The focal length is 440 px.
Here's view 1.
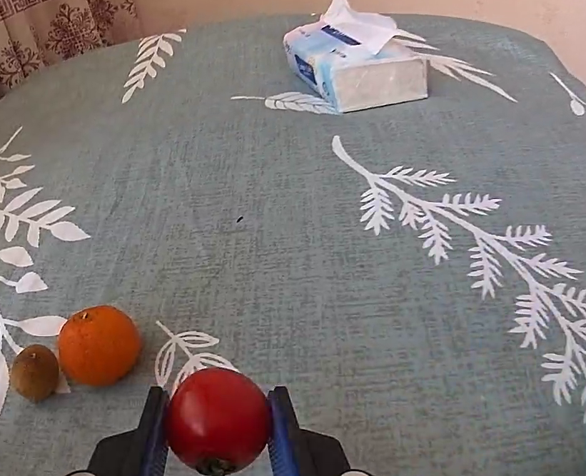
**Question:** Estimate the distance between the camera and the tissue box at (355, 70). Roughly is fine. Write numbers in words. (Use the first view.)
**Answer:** thirteen inches

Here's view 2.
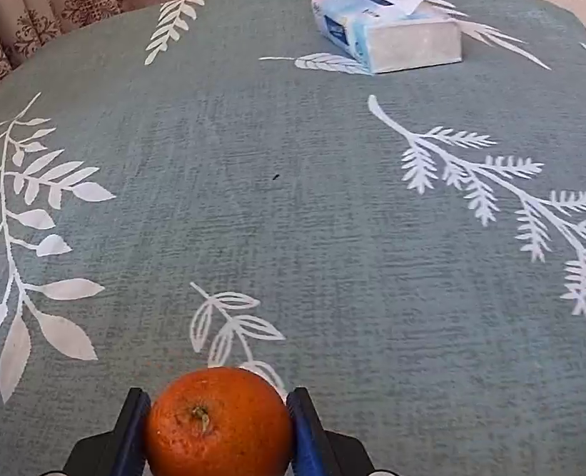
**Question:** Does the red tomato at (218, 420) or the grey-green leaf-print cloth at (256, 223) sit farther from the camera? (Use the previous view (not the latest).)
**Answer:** the grey-green leaf-print cloth

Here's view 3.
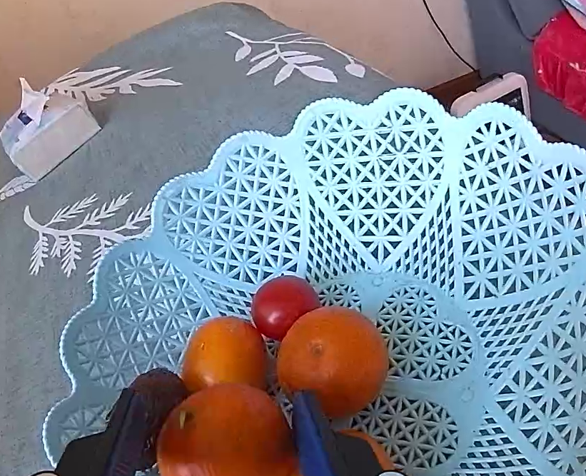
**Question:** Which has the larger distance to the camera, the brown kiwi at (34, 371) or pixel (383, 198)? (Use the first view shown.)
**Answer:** pixel (383, 198)

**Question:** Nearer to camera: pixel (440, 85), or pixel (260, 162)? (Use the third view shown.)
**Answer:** pixel (260, 162)

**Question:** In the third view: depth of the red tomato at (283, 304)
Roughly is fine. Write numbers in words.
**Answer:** seven inches

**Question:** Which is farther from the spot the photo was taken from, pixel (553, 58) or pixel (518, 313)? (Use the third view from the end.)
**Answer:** pixel (553, 58)

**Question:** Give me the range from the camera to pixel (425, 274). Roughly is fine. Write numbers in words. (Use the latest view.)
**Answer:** seven inches

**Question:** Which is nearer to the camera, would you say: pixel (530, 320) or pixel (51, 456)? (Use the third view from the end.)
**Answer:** pixel (51, 456)

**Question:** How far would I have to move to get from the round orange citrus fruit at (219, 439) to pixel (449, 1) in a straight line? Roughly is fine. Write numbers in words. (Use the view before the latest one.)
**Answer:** twenty-one inches

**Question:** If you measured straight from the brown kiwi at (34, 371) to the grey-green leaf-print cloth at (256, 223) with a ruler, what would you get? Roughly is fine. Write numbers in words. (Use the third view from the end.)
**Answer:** six inches

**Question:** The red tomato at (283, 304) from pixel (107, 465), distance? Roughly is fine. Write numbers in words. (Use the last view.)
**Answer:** four inches

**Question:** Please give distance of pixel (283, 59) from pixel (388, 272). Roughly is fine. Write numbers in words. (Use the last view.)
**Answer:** ten inches

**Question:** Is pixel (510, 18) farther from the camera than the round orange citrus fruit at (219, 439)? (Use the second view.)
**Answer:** yes

